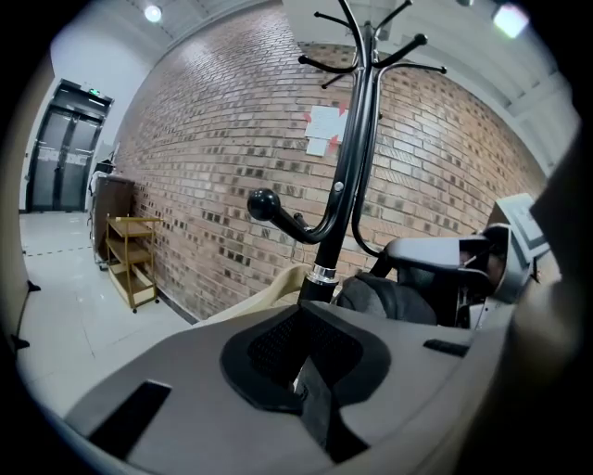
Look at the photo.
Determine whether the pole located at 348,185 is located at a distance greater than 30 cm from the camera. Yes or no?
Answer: no
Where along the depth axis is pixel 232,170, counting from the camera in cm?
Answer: 70.5 cm
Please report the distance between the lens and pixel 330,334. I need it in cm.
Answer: 7.2 cm
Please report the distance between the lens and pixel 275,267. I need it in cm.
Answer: 69.5 cm
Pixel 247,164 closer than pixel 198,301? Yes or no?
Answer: yes
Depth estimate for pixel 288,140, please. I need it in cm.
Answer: 63.2 cm
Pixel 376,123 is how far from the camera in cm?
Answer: 16.9 cm
